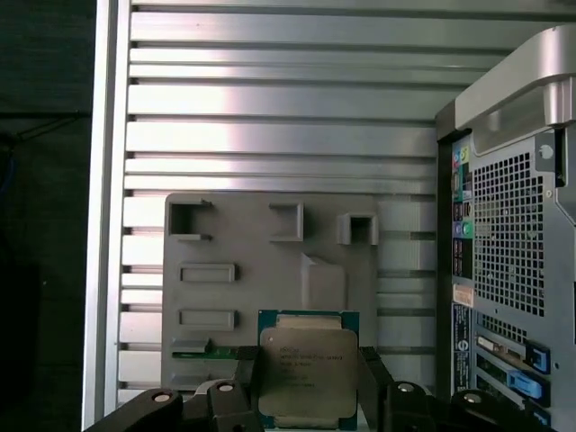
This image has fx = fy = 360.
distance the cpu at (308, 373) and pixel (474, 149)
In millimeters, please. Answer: 261
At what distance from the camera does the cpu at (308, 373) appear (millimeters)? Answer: 152
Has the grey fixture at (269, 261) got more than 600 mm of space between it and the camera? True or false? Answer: false
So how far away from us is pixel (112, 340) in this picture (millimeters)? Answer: 366
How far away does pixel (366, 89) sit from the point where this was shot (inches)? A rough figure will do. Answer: 15
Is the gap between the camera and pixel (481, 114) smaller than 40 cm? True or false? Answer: true
